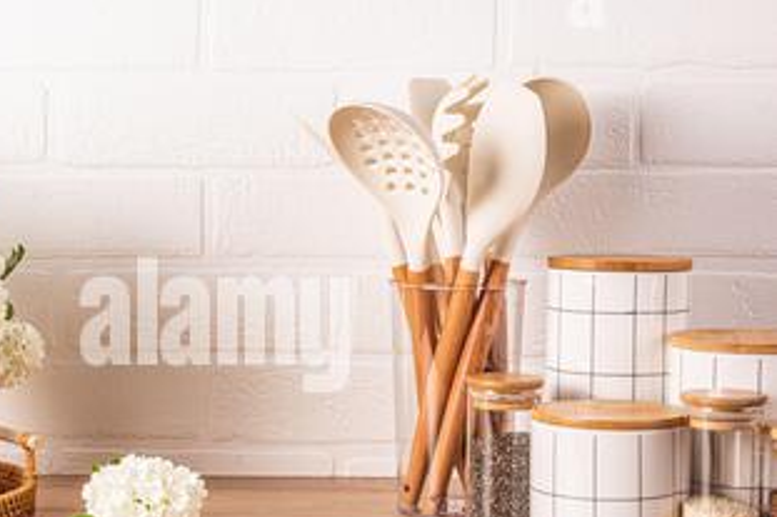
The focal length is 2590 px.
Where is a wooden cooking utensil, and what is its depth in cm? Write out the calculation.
Position in the image: (490, 308)
Endpoints: (420, 508), (575, 88)
Apparent size = sqrt((575 - 420)**2 + (508 - 88)**2) = 448 px
Actual size ~ 33.6 cm
Depth = focal length * actual size / apparent size = 2590 * 33.6 / 448 = 194.2 cm
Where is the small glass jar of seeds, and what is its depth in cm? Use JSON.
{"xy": [725, 478], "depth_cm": 178.3}
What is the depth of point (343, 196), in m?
2.065
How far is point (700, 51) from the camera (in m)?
2.041
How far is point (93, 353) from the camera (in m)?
2.086
